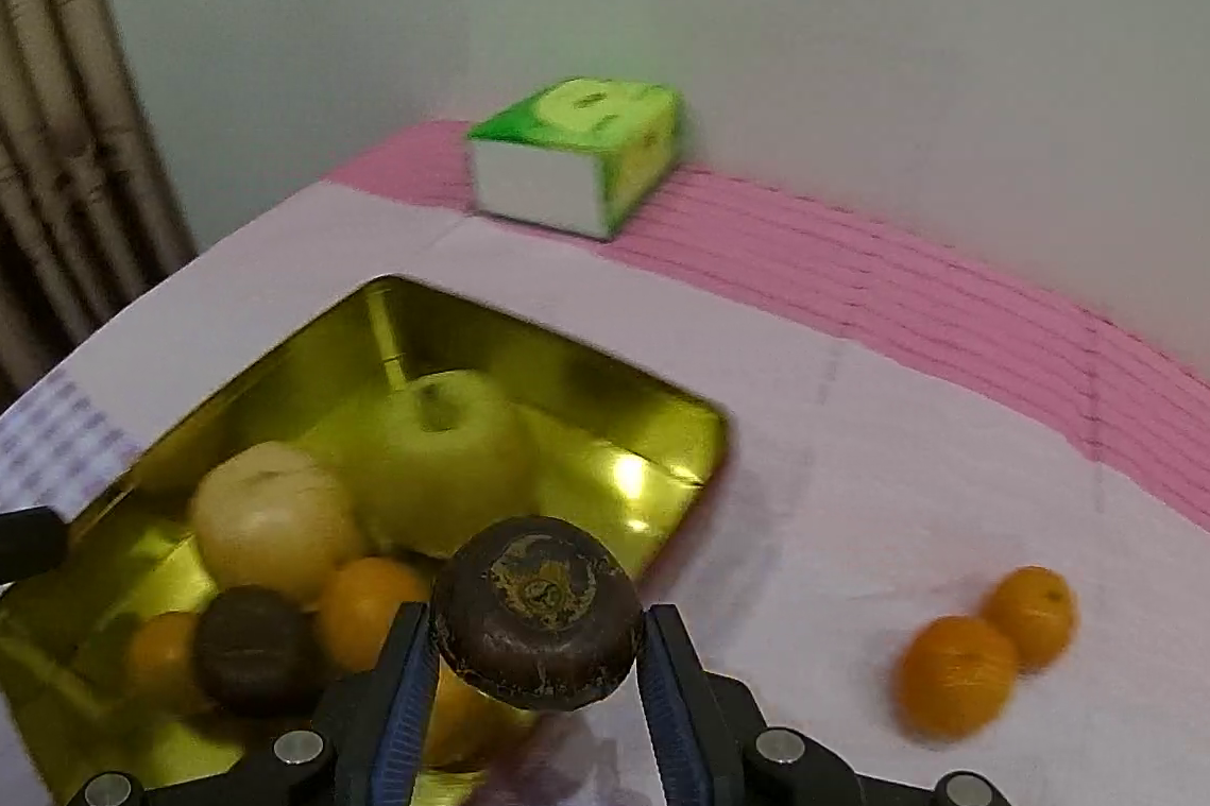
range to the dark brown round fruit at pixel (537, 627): 0.106 meters
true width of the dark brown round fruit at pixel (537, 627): 0.038 meters
